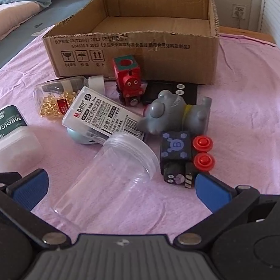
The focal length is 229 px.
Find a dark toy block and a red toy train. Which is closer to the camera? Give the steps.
Dark toy block: pixel (176, 158), depth ≈ 19.9 cm
Red toy train: pixel (127, 81), depth ≈ 27.0 cm
Depths: 19.9 < 27.0
Closer: dark toy block
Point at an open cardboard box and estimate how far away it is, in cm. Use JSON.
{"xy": [137, 53], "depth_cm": 29.6}
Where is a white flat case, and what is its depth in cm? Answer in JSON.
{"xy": [100, 113], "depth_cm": 24.1}
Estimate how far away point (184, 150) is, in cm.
20.4
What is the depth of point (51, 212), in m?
0.203
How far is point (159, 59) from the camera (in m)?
0.293
